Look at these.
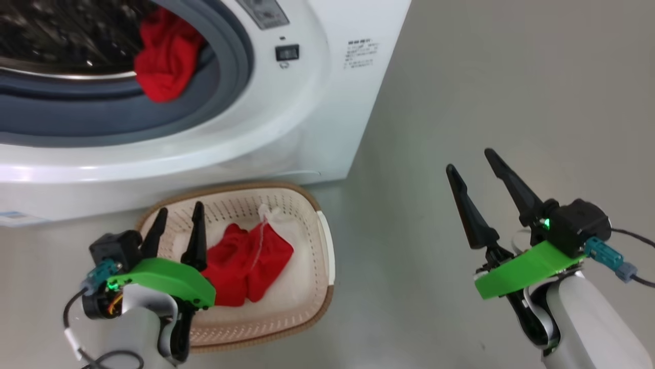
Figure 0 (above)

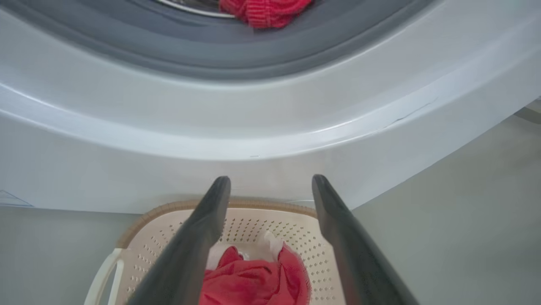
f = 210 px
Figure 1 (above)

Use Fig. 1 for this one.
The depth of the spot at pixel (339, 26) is 12.9 centimetres.
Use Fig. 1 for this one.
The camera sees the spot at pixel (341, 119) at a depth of 19.8 centimetres.
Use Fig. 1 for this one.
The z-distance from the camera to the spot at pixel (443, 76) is 15.7 centimetres.
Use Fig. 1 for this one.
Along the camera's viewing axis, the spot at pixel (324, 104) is 18.7 centimetres out.
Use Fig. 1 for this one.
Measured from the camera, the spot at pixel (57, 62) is 13.4 centimetres away.
